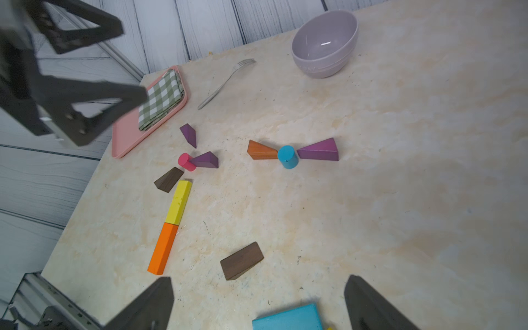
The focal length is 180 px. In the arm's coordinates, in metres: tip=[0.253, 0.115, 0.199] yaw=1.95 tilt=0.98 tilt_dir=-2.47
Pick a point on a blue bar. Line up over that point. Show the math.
Blue bar: pixel (288, 319)
Spot straight below the gripper: (315, 276)
Error right in the picture ≈ -0.037 m
Error up in the picture ≈ -0.045 m
Picture right, in the arm's axes = (cos(yaw), sin(yaw)) = (cos(1.95), sin(1.95)) = (-0.370, 0.929)
Picture up, in the arm's axes = (-sin(yaw), cos(yaw)) = (-0.929, -0.370)
Move = error right × picture right + error up × picture up = -0.037 × (-0.370, 0.929) + (-0.045) × (-0.929, -0.370) = (0.055, -0.018) m
Target = tip + move = (0.253, 0.115) + (0.055, -0.018) = (0.308, 0.097) m
Length of the move = √(0.055² + (-0.018)²) = 0.058 m
Lined up before moving (within 0.02 m)? 0.058 ≥ 0.02, so no
